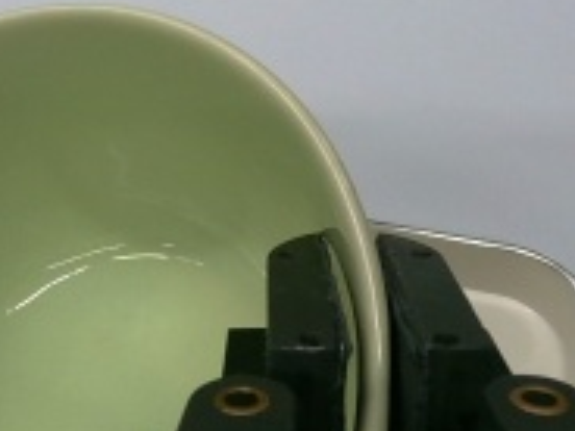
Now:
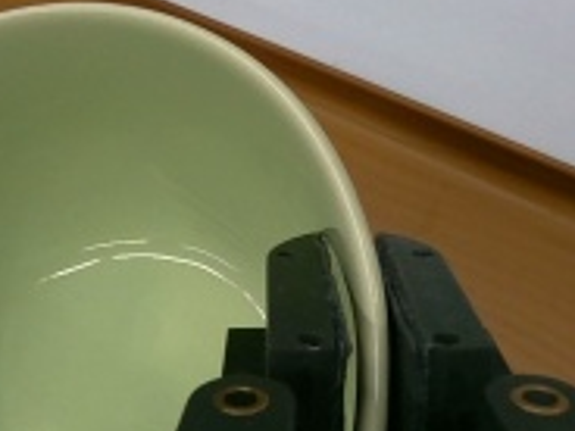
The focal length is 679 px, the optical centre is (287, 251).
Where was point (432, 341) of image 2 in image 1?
on the gripper
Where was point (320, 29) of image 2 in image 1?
out of view
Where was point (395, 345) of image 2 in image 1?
on the gripper
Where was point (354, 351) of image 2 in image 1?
on the gripper
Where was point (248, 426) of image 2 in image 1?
on the gripper
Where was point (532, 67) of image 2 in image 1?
out of view
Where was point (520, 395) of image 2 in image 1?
on the gripper
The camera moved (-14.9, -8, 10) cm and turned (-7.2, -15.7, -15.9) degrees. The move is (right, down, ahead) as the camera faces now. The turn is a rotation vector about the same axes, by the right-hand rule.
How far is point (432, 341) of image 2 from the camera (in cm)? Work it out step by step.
Match in image 1: it moves with the camera, so can't triangulate
Depth ≈ 7.8 cm
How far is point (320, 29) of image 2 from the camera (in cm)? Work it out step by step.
Match in image 1: out of view, so can't triangulate
Depth ≈ 25.5 cm
